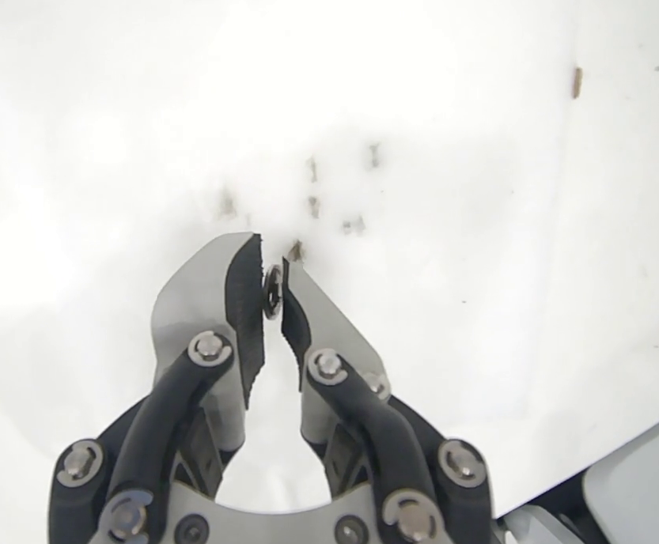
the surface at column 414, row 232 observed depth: 6.4 inches
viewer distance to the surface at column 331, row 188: 5.7 inches
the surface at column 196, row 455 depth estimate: 3.0 inches
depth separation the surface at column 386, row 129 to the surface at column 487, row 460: 3.7 inches
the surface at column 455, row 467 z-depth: 2.9 inches
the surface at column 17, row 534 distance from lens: 7.0 inches
